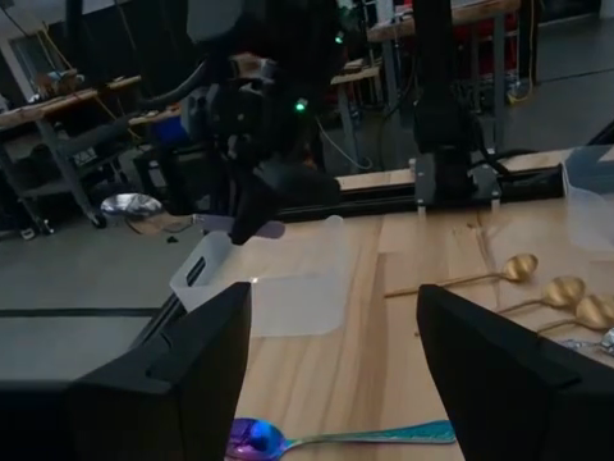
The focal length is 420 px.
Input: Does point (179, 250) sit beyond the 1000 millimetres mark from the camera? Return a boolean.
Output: true
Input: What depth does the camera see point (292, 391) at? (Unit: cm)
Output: around 40 centimetres
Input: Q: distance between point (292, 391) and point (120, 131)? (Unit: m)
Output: around 3.96 metres
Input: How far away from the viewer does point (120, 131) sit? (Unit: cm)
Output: around 381 centimetres
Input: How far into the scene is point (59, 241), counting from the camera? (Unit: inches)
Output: around 136 inches
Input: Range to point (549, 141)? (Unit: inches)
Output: around 110 inches
